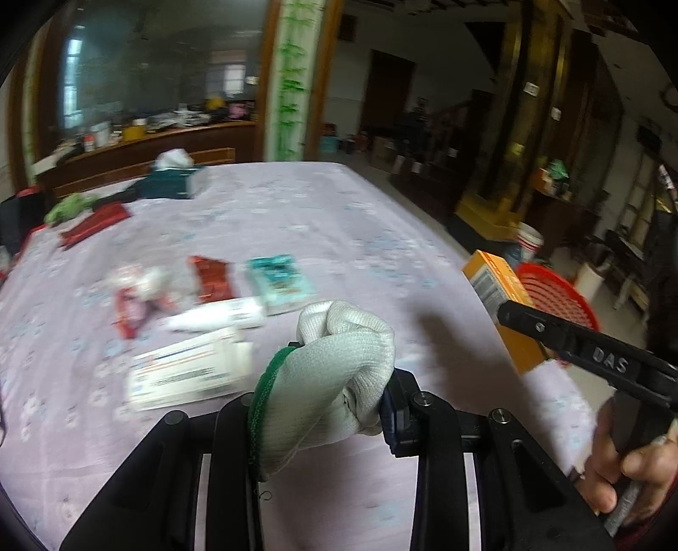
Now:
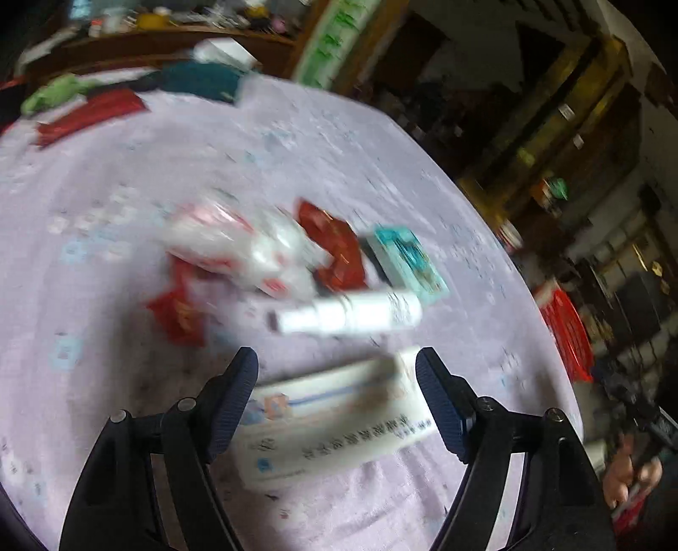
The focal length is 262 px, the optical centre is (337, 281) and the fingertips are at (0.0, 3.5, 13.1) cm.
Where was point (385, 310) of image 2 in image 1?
[225, 311]
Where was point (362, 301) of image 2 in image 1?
[210, 307]
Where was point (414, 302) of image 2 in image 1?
[252, 303]
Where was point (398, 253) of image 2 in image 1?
[262, 273]
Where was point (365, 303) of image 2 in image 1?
[212, 308]
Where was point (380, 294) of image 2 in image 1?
[228, 301]
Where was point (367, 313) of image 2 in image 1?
[211, 313]
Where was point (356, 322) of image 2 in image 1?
[206, 320]
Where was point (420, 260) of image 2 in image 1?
[285, 274]
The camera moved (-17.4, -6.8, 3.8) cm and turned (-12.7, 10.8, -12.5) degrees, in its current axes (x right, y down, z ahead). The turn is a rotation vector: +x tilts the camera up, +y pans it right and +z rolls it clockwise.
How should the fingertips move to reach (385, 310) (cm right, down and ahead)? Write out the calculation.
Match in image 1: (225, 311)
Lens distortion: small
Corrected for the turn = (225, 311) rotated by (12.7, -10.8, 12.5) degrees = (162, 219)
Shift in x = 162 - 385 = -223 px
Pixels from centre = 162 - 337 = -175 px
Depth = (focal length * move right - pixels from centre * move ahead) / shift = (262 * (-17.4) - (-175) * 3.8) / (-223) = (-4558.8 - (-665)) / (-223) = -3893.8 / (-223) = 17.5 cm
Right of the camera = (x - centre x) * depth / focal length = (385 - 337) * 17.5 / 262 = 3.2 cm
Down from the camera = (y - centre y) * depth / focal length = (310 - 281) * 17.5 / 262 = 1.9 cm
From the fingertips = (right, down, depth) - fingertips = (3.2, 1.9, 17.5) - (0.0, 3.5, 13.1) = (3.2, -1.6, 4.4) cm
Between the fingers? no
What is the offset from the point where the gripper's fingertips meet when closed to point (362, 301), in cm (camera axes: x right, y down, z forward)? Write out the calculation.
Match in image 1: (210, 307)
Lens distortion: too large to triangulate
Depth: about 16.3 cm
Right of the camera = (x - centre x) * depth / focal length = (362 - 337) * 16.3 / 262 = 1.6 cm
Down from the camera = (y - centre y) * depth / focal length = (301 - 281) * 16.3 / 262 = 1.2 cm
From the fingertips = (right, down, depth) - fingertips = (1.6, 1.2, 16.3) - (0.0, 3.5, 13.1) = (1.6, -2.3, 3.2) cm
Between the fingers? no
